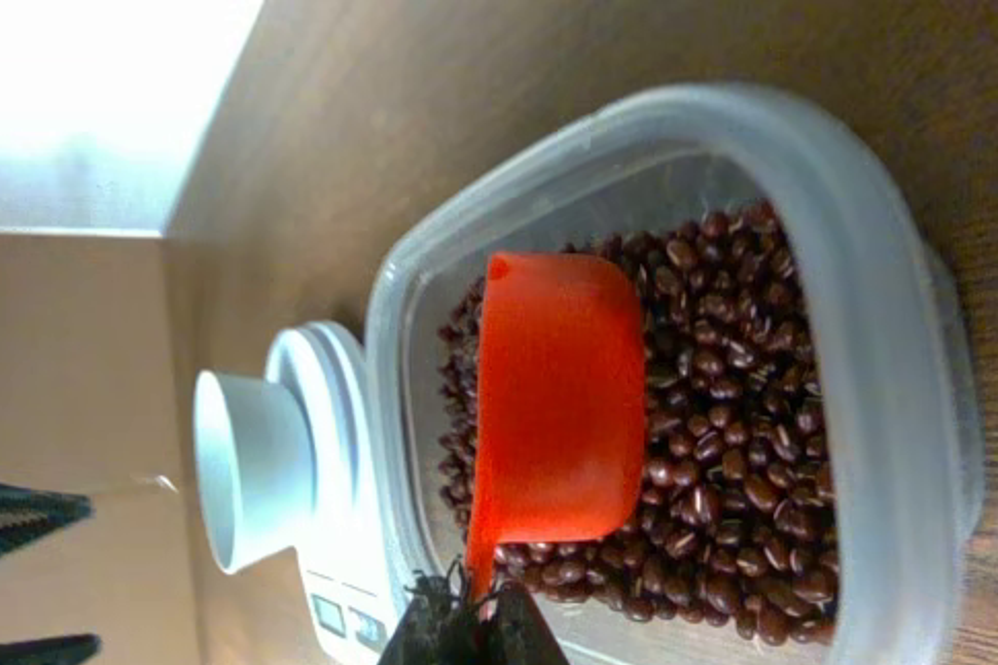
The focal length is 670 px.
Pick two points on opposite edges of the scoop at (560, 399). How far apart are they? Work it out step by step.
Real size ≈ 5.7 cm
Edges: (552, 541), (570, 255)
Size in pixels = √((570 - 552)² + (541 - 255)²) = 287 px
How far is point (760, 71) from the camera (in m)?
0.176
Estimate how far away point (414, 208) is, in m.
0.348
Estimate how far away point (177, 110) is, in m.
0.734
